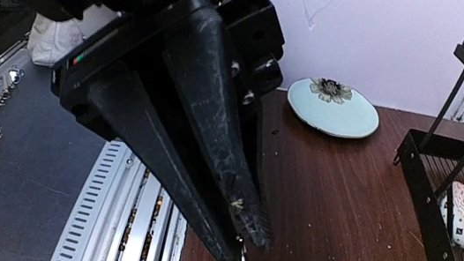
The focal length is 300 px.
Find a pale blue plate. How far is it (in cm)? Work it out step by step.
Pixel: (329, 105)
Endpoints: (290, 86), (375, 129)
Span in pixels = √((375 - 290)² + (129 - 86)²) = 95 px
True span ≈ 19.6 cm
Depth = focal length × true span / span in pixels = 300 × 19.6 / 95 = 61.9 cm
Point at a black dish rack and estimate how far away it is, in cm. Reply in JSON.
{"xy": [433, 160], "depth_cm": 51.3}
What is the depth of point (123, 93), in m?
0.10
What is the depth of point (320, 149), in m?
0.51
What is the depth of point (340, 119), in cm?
57.6
